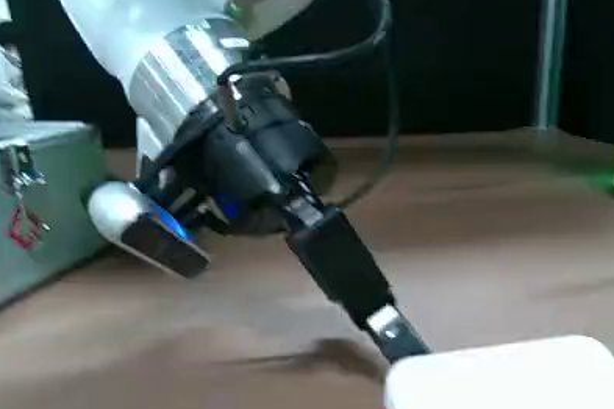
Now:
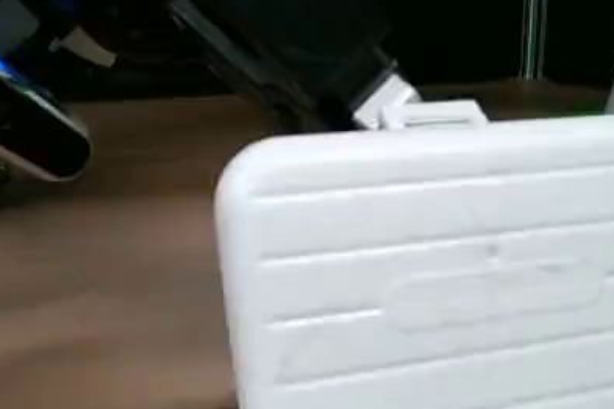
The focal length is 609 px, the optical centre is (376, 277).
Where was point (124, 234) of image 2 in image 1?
[236, 304]
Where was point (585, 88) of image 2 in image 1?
[594, 141]
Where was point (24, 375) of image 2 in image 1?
out of view
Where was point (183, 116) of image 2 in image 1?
hidden
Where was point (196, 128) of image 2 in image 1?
hidden
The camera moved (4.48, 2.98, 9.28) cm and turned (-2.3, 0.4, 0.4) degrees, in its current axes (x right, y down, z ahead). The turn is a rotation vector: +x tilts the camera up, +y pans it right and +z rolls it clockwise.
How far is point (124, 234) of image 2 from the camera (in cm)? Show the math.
Same point in image 1: (236, 304)
Lens distortion: small
Without the rotation = (236, 304) rotated by (2.3, -0.4, -0.4) degrees = (232, 281)
Shift in x = 232 - 124 = 108 px
Pixels from centre = 232 - 376 = -144 px
Depth = (focal length × move right - pixels from centre × move ahead) / shift = (609 × 4.48 - (-144) × 9.28) / 108 = (2728.32 - (-1336.32)) / 108 = 4064.64 / 108 = 37.6 cm
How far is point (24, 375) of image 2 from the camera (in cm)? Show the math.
Same point in image 1: out of view, so can't triangulate
Estimated depth ≈ 22.1 cm
